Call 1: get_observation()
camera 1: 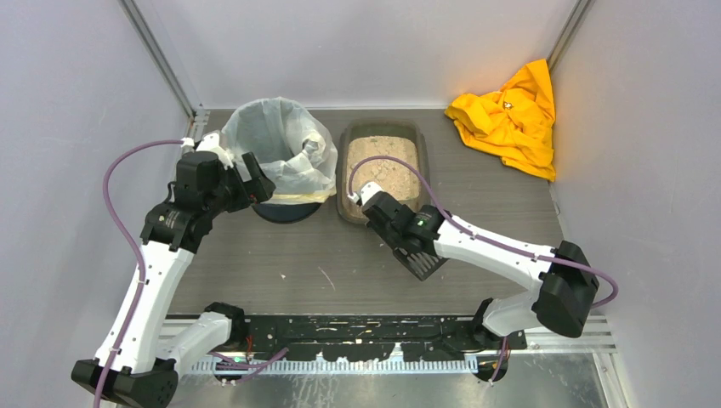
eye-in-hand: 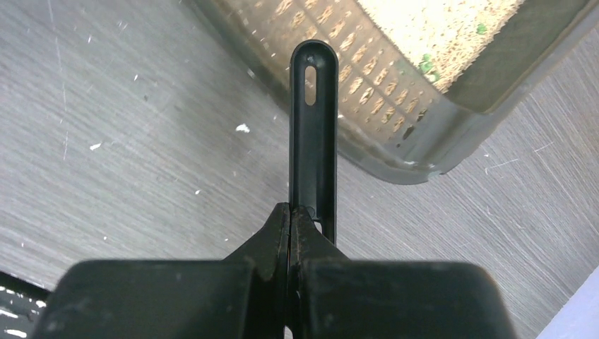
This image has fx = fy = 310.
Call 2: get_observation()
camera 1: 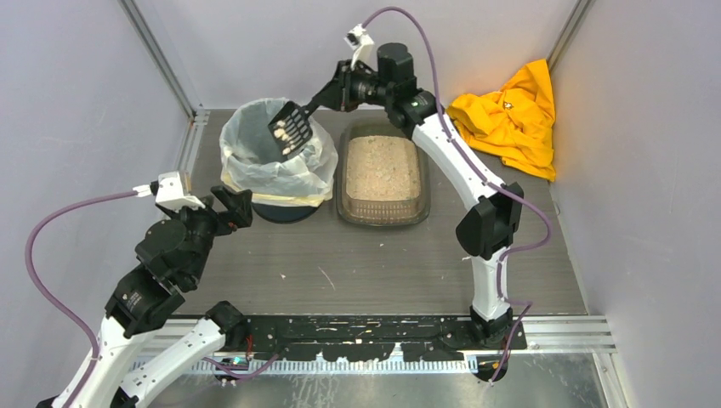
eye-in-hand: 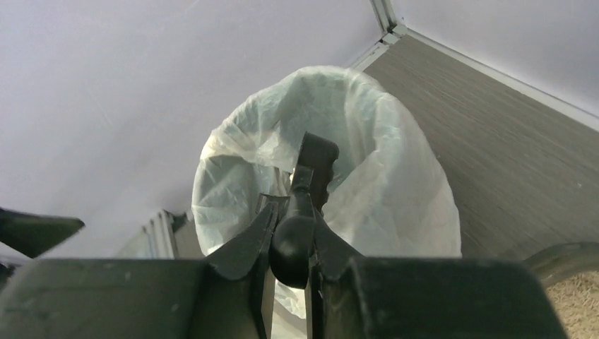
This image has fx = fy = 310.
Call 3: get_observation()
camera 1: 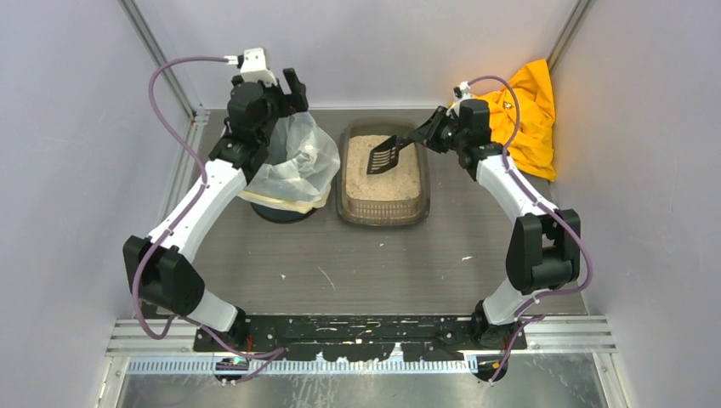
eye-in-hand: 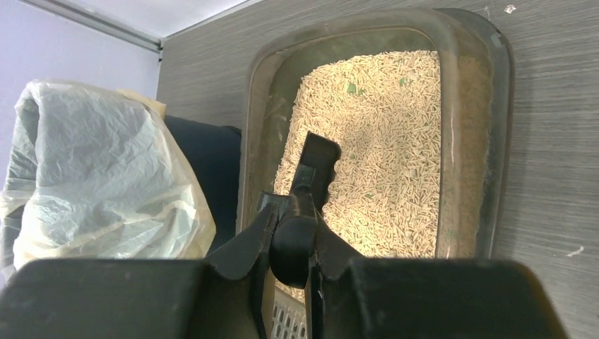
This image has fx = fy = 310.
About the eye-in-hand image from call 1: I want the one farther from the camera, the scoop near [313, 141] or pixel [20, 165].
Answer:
pixel [20, 165]
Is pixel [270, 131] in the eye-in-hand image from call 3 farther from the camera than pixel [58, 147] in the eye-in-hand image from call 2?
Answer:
no
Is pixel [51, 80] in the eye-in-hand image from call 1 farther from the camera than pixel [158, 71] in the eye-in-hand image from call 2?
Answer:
no
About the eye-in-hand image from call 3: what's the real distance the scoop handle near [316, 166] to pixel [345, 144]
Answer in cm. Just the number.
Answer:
16.2
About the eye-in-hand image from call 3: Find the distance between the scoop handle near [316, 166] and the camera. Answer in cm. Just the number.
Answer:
19.5
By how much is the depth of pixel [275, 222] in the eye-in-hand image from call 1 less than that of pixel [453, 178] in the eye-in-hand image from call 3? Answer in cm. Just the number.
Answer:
8.5
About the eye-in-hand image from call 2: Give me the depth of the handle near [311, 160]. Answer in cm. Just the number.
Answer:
20.2
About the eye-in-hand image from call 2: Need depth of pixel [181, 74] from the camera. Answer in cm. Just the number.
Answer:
59.3
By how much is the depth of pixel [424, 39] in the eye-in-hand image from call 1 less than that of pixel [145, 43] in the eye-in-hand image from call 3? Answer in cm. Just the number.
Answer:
52.3
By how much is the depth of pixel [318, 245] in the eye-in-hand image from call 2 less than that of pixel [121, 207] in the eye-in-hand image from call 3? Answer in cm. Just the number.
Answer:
19.1
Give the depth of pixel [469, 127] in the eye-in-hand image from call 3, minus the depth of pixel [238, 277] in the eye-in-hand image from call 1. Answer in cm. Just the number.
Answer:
16.3
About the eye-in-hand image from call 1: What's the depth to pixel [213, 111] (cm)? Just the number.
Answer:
23.3
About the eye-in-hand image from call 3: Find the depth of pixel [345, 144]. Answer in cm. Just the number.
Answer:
34.9
